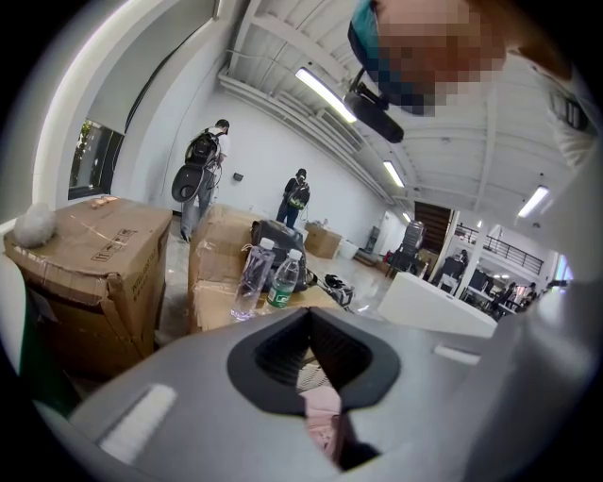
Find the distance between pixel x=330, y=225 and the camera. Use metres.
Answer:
3.79
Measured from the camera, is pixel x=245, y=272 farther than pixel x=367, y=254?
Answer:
no
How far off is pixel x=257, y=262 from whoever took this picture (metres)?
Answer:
0.32
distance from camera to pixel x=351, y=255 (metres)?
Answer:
4.00
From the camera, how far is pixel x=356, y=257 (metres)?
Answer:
4.40
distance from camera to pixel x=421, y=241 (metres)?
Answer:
3.54
